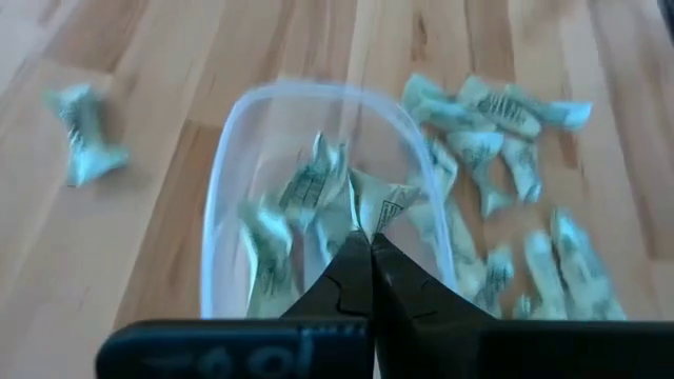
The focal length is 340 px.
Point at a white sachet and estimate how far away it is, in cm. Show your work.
Position in the image: (520, 151)
Edges: (517, 138), (526, 201)
Size in the image = √((526 − 517)² + (201 − 138)²) = 64 px
Actual size ≈ 4.4 cm
Distance from the camera = focal length × actual size / size in the image = 340 × 4.4 / 64 = 23.4 cm
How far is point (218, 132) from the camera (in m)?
0.193
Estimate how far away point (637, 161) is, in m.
0.262
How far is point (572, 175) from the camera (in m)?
0.241
